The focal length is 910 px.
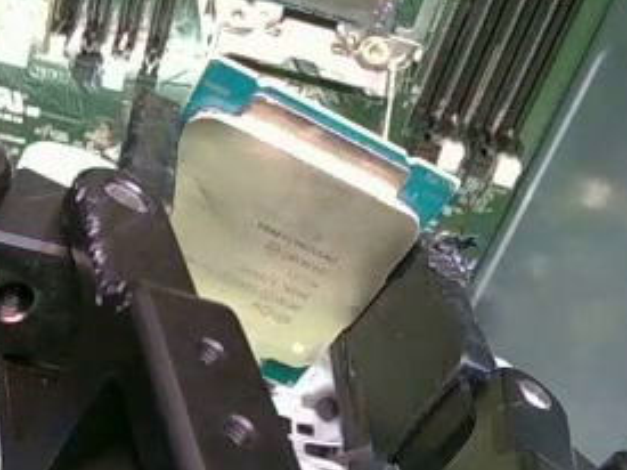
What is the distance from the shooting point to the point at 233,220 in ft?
0.478

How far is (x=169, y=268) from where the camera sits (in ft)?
0.320

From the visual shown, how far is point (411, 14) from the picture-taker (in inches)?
11.74

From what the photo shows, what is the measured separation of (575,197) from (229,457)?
9.68 inches

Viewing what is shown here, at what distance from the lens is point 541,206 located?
12.63 inches

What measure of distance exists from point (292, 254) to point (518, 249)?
0.638 feet

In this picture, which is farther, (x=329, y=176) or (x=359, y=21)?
(x=359, y=21)

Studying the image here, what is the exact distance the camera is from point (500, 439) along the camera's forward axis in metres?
0.110

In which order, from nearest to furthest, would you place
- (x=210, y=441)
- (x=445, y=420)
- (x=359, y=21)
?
(x=210, y=441), (x=445, y=420), (x=359, y=21)

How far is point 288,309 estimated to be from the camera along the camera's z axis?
156 millimetres

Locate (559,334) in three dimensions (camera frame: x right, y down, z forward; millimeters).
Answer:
(75, 31, 285)

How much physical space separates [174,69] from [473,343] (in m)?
0.198

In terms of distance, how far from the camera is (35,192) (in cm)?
10.9

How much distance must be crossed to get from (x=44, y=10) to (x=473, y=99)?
146 mm

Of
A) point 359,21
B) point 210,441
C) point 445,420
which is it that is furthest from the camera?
point 359,21

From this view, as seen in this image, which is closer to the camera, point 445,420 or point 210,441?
point 210,441

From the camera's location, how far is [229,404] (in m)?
0.077

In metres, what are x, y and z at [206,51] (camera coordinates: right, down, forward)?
(-0.036, -0.061, 0.300)

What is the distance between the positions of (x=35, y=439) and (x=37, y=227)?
0.025m

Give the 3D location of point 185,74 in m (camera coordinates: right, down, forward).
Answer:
(-0.044, -0.054, 0.305)

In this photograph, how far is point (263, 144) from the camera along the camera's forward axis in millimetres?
138
